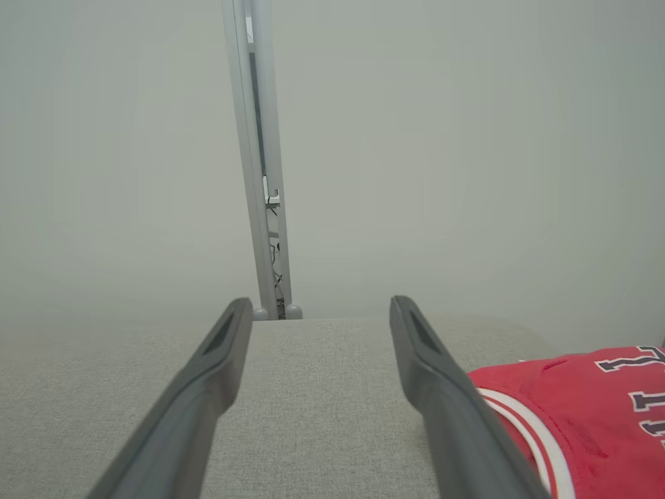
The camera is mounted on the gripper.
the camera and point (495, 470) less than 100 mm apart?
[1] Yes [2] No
[1]
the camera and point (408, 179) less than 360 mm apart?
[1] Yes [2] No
[2]
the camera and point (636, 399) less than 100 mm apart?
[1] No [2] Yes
[1]
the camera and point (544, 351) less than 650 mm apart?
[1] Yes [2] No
[1]
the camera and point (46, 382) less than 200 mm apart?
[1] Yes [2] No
[2]
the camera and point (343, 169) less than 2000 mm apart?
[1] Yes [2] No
[1]
